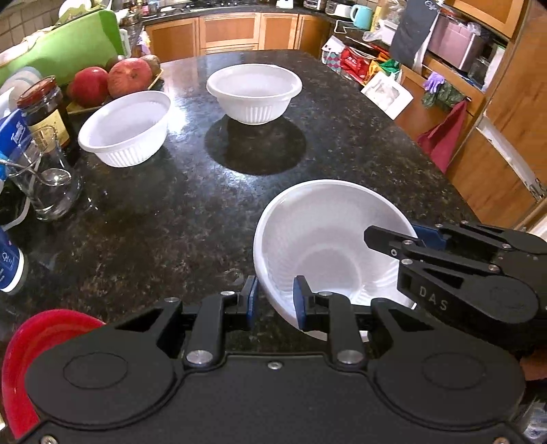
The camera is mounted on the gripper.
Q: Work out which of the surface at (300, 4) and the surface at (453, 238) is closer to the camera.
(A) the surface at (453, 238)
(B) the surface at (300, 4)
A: A
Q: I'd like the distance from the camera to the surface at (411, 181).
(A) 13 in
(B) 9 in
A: A
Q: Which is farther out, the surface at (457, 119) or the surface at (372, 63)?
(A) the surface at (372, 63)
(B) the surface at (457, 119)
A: A
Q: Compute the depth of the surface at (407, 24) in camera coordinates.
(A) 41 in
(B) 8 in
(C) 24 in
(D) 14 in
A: A
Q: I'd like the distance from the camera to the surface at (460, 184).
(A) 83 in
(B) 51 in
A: B
